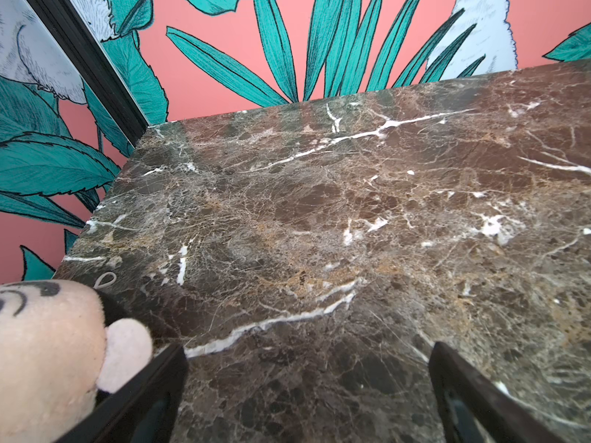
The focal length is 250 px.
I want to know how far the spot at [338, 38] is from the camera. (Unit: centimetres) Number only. 34.3
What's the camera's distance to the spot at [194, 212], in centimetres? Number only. 26.5
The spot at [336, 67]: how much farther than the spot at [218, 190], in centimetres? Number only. 8.9
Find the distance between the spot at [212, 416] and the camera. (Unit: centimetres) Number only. 15.7
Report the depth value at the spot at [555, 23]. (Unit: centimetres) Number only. 32.7
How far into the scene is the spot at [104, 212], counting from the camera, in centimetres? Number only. 28.9
